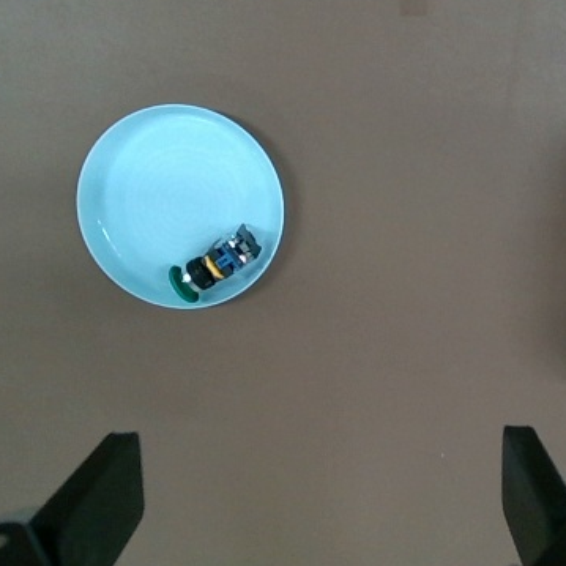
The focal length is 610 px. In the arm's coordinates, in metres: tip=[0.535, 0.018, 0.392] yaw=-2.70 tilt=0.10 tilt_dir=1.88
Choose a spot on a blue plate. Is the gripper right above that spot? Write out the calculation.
Blue plate: at (175, 175)
Where the gripper would land: (358, 195)
Offset right in the image ≈ -0.166 m
Offset up in the image ≈ 0.021 m
Image right, in the arm's axes = (cos(yaw), sin(yaw)) = (cos(-2.70), sin(-2.70)) = (-0.904, -0.427)
Image up, in the arm's axes = (-sin(yaw), cos(yaw)) = (0.427, -0.904)
Move = offset right × image right + offset up × image up = -0.166 × (-0.904, -0.427) + 0.021 × (0.427, -0.904) = (0.159, 0.052) m
Goal = tip + move = (0.535, 0.018) + (0.159, 0.052) = (0.694, 0.070) m
Length of the move = √(0.159² + 0.052²) = 0.167 m
Lined up (within 0.02 m)? 0.167 ≥ 0.02, so no
